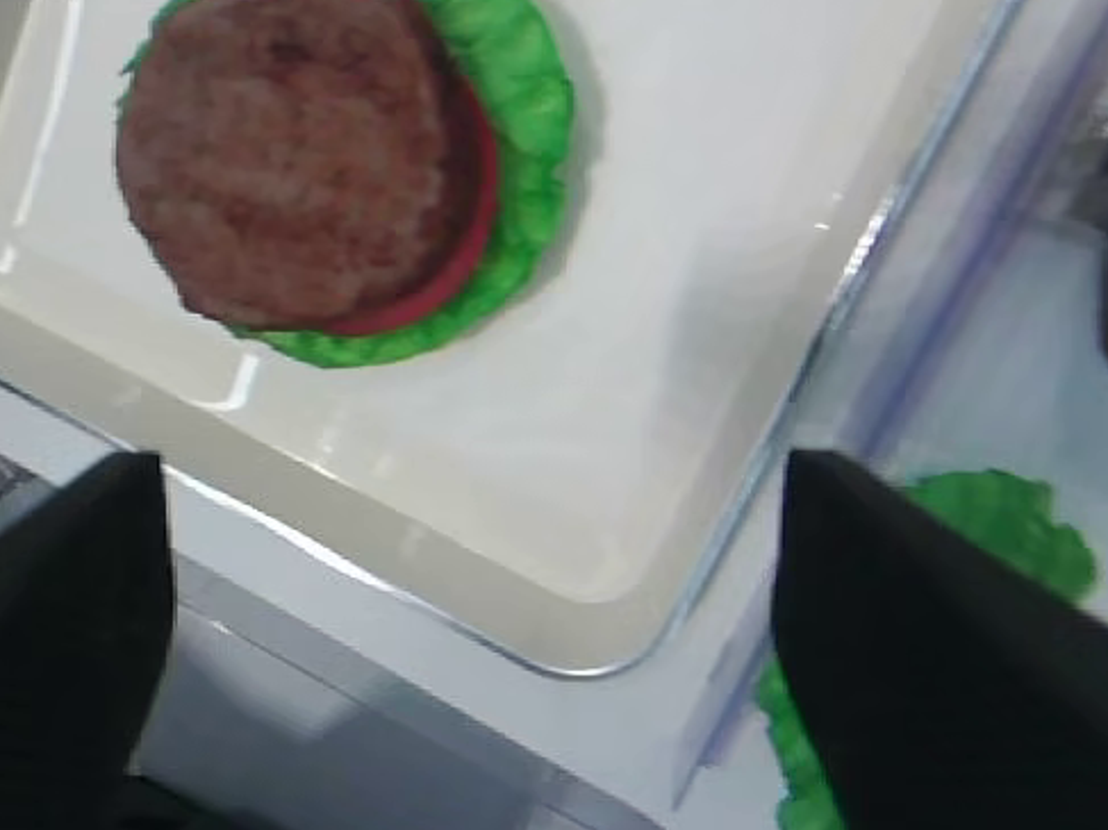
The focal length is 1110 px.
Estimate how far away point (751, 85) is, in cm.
28.0
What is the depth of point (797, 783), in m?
0.280
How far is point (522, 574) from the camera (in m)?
0.318
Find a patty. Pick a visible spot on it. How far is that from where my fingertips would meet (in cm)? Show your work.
Where the fingertips would meet: at (471, 521), depth ≈ 12.2 cm
Patty: at (299, 160), depth ≈ 26.9 cm
Forward = object depth − fingertip depth = 26.9 − 12.2 = 14.7 cm
Right of the fingertips ≈ -4.2 cm
Down from the fingertips ≈ -5.8 cm
Distance = √(forward² + right² + down²) = √(14.7² + (-4.2)² + (-5.8)²) = 16.4 cm
